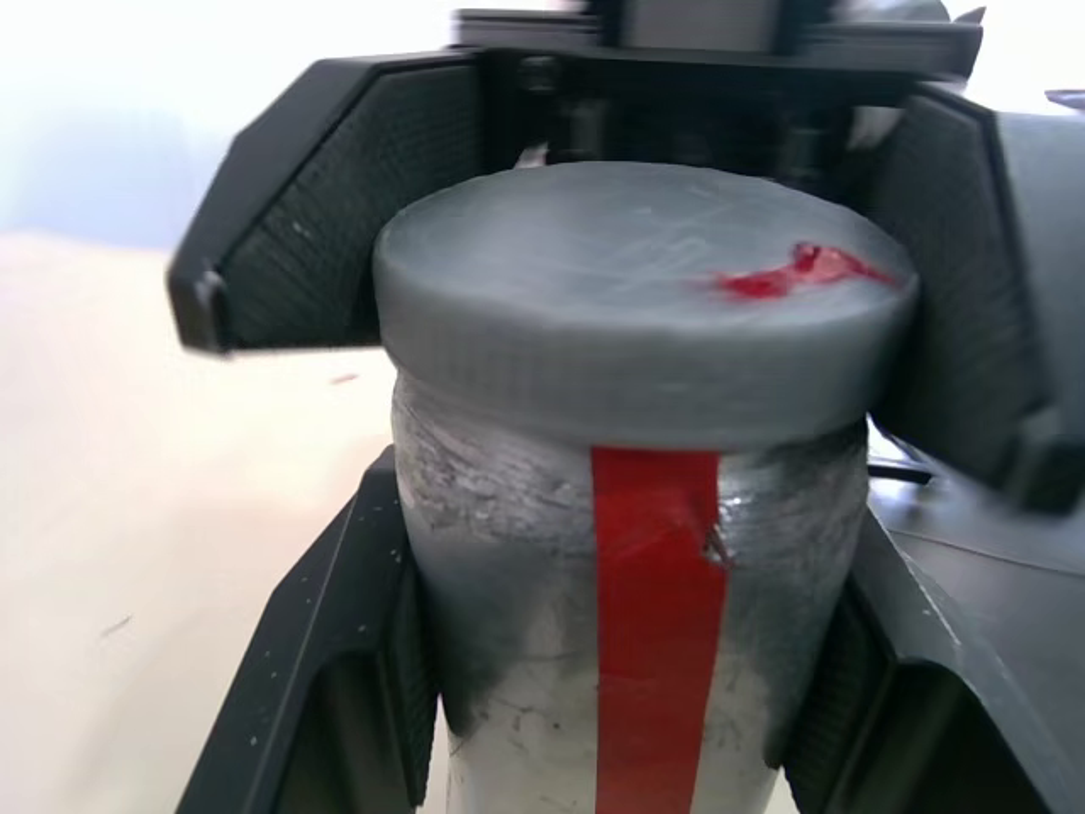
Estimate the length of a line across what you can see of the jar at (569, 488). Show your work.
Physical size ≈ 4.3 cm
Endpoints: (400, 488), (865, 488)
Size in the image = 865 − 400 = 465 px
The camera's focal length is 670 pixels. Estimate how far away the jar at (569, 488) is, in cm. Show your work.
Depth = focal length × physical size ÷ size in the image = 670 × 4.3 ÷ 465 = 6.2 cm
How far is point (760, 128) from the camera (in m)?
0.091
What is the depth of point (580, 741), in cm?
6.4
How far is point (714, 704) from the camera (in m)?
0.062
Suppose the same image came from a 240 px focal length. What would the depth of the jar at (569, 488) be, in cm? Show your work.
Depth = focal length × physical size ÷ size in the image = 240 × 4.3 ÷ 465 = 2.2 cm
